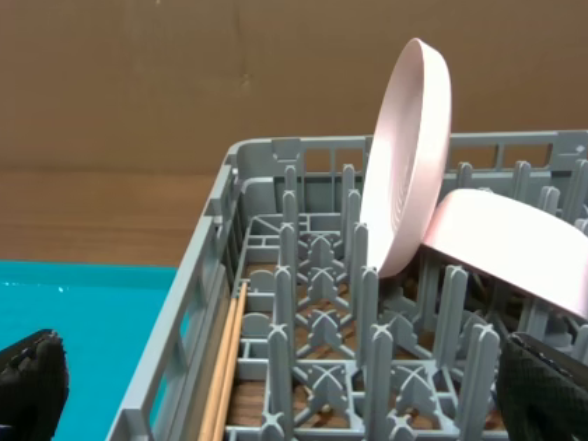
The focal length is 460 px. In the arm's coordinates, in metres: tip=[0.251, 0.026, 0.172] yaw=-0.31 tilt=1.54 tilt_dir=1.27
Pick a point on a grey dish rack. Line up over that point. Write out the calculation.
Grey dish rack: pixel (370, 353)
Spot straight below the gripper: below the picture
Offset right in the picture ≈ 0.041 m
Offset up in the picture ≈ 0.102 m
Picture right, in the arm's axes = (cos(yaw), sin(yaw)) = (cos(-0.31), sin(-0.31)) = (0.952, -0.305)
Picture up, in the arm's axes = (-sin(yaw), cos(yaw)) = (0.305, 0.952)
Move = offset right × picture right + offset up × picture up = 0.041 × (0.952, -0.305) + 0.102 × (0.305, 0.952) = (0.070, 0.085) m
New position = tip + move = (0.251, 0.026) + (0.070, 0.085) = (0.321, 0.111) m
Length of the move = √(0.070² + 0.085²) = 0.110 m
Lined up to begin with (within 0.02 m)? 0.110 ≥ 0.02, so no
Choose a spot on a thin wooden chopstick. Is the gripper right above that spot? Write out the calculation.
Thin wooden chopstick: pixel (242, 296)
Spot straight below the gripper: below the picture
Offset right in the picture ≈ -0.039 m
Offset up in the picture ≈ 0.222 m
Picture right, in the arm's axes = (cos(yaw), sin(yaw)) = (cos(-0.31), sin(-0.31)) = (0.952, -0.305)
Picture up, in the arm's axes = (-sin(yaw), cos(yaw)) = (0.305, 0.952)
Move = offset right × picture right + offset up × picture up = -0.039 × (0.952, -0.305) + 0.222 × (0.305, 0.952) = (0.031, 0.223) m
New position = tip + move = (0.251, 0.026) + (0.031, 0.223) = (0.282, 0.249) m
Length of the move = √(0.031² + 0.223²) = 0.225 m
Lined up (within 0.02 m)? 0.225 ≥ 0.02, so no
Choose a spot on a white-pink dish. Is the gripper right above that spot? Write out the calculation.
White-pink dish: pixel (401, 221)
Spot straight below the gripper: below the picture
Offset right in the picture ≈ 0.070 m
Offset up in the picture ≈ 0.177 m
Picture right, in the arm's axes = (cos(yaw), sin(yaw)) = (cos(-0.31), sin(-0.31)) = (0.952, -0.305)
Picture up, in the arm's axes = (-sin(yaw), cos(yaw)) = (0.305, 0.952)
Move = offset right × picture right + offset up × picture up = 0.070 × (0.952, -0.305) + 0.177 × (0.305, 0.952) = (0.121, 0.147) m
New position = tip + move = (0.251, 0.026) + (0.121, 0.147) = (0.372, 0.173) m
Length of the move = √(0.121² + 0.147²) = 0.190 m
Lined up (within 0.02 m)? 0.190 ≥ 0.02, so no
